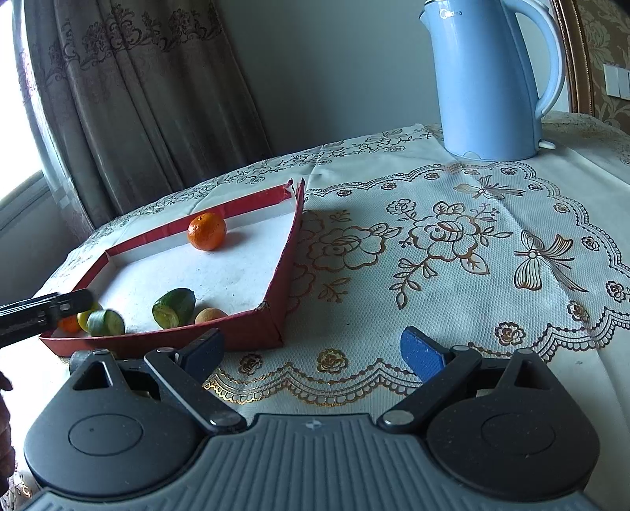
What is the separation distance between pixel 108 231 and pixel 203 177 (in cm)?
48.6

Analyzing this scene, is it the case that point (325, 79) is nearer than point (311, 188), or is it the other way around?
point (311, 188)

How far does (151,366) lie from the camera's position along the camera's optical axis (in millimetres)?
76

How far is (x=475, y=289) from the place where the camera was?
0.167m

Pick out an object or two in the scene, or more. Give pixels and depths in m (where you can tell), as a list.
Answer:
- small tan fruit [211,315]
- light blue kettle [492,79]: 0.252 m
- embroidered cloth [453,244]: 0.208 m

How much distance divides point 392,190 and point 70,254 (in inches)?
31.41

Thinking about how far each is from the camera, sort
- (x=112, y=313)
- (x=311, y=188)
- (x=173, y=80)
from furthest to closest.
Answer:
(x=173, y=80) > (x=311, y=188) > (x=112, y=313)

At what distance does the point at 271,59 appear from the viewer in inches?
38.77

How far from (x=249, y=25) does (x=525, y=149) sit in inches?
46.55

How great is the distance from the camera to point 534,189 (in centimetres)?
23.1

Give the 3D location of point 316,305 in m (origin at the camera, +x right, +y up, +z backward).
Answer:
(0.003, -0.029, -0.203)

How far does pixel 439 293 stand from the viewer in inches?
6.94

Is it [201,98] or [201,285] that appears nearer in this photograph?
[201,285]

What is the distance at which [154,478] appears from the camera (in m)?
0.036

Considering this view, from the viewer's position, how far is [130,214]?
2.123 ft

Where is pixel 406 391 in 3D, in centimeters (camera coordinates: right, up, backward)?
(4.7, -6.5, -13.3)

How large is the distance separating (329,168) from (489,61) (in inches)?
10.96

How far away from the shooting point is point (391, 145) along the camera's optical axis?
446mm
